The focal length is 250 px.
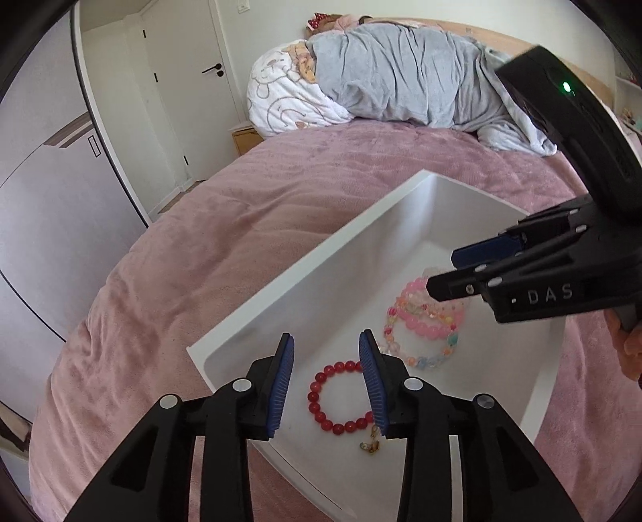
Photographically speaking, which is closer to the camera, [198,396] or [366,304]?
[198,396]

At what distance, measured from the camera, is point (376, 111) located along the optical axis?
0.69 m

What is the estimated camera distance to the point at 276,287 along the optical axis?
0.15m

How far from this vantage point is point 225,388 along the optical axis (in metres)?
0.07

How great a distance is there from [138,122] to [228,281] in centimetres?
221.1

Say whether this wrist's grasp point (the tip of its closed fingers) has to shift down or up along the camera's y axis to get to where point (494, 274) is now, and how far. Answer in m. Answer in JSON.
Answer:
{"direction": "up", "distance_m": 0.036}

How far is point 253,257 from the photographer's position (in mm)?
307

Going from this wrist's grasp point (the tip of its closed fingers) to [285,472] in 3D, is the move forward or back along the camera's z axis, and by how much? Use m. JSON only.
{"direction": "back", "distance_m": 0.049}

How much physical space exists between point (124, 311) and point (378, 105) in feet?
2.80

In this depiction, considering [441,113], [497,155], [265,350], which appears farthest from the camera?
[441,113]

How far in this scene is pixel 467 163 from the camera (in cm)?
46.0

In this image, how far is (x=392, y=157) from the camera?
0.50m

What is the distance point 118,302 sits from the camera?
251mm

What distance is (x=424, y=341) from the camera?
216 mm

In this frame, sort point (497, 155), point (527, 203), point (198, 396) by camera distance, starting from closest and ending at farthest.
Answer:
1. point (198, 396)
2. point (527, 203)
3. point (497, 155)

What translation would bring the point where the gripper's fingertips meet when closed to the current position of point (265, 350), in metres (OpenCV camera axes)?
(-0.039, 0.015, 0.028)

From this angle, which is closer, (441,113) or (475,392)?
(475,392)

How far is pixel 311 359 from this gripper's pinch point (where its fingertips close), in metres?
0.09

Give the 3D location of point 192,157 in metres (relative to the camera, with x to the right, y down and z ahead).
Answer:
(-1.224, -1.123, 1.877)

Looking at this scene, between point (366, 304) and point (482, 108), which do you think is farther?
point (482, 108)

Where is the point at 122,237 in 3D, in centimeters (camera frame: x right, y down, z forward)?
(-120.3, -24.0, 110.0)

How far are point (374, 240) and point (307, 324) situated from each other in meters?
0.09

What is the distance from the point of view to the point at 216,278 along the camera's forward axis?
28.7 centimetres

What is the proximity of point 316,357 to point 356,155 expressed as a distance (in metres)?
0.47

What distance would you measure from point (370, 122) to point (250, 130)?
0.74 meters

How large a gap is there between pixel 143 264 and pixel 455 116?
93.6cm

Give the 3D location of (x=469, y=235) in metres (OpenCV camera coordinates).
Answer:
(0.174, -0.049, 0.255)
